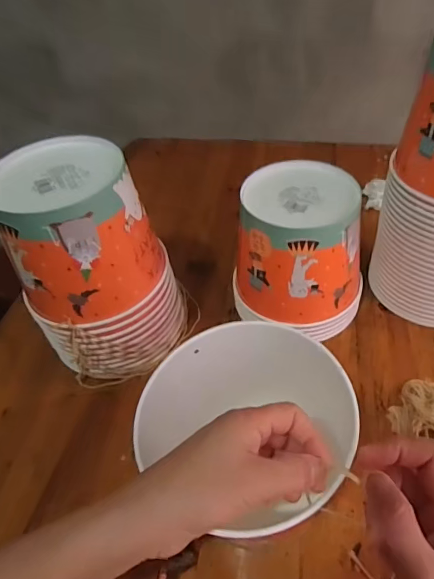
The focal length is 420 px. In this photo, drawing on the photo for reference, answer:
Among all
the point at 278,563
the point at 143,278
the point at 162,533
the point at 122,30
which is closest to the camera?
the point at 162,533

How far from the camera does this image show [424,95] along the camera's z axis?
0.378 metres

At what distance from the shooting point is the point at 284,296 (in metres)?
0.472

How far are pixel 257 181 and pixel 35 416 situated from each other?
1.205 ft

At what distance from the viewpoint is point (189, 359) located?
37.4 cm

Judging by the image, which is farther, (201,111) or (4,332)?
(201,111)

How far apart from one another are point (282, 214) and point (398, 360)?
22.2 cm

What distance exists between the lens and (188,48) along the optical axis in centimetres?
77.4

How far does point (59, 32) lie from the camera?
2.594 feet

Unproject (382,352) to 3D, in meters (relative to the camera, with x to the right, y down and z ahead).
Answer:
(0.199, 0.075, 0.496)

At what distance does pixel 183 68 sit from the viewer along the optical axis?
798 millimetres

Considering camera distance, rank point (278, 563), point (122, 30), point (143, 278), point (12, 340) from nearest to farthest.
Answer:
point (278, 563) → point (143, 278) → point (12, 340) → point (122, 30)

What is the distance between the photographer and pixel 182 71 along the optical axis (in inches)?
31.66

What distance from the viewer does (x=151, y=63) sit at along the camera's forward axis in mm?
812

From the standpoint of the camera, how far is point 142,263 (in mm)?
446

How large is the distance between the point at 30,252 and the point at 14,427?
223 millimetres

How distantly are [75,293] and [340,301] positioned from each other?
0.292 metres

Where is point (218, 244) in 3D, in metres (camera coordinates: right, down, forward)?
(0.004, -0.073, 0.668)

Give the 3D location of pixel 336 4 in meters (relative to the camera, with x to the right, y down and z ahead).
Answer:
(0.196, -0.466, 0.663)

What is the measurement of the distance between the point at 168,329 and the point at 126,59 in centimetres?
58.9

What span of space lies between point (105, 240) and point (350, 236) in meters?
0.248

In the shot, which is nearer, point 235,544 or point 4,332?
point 235,544

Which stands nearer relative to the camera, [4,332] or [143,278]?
[143,278]
